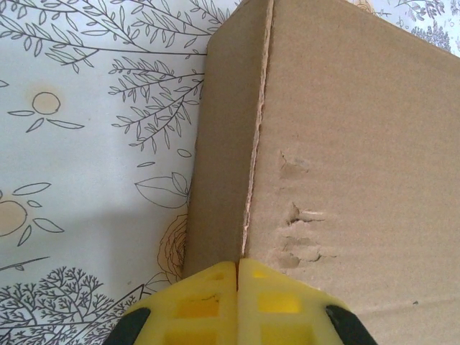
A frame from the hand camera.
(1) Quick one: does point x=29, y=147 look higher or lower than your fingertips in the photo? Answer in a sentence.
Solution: Point x=29, y=147 is higher in the photo.
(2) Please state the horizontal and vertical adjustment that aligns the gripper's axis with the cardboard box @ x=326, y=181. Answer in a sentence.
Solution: The sideways and vertical offset from the gripper's axis to the cardboard box is 3.7 centimetres to the right and 1.8 centimetres up.
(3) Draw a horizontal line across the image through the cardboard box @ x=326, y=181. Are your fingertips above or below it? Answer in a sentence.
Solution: In the image, the fingertips are below the cardboard box @ x=326, y=181.
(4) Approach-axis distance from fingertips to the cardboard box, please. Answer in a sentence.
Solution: Moving straight along its axis, the tool tip reaches the level of the cardboard box after 3.3 centimetres.
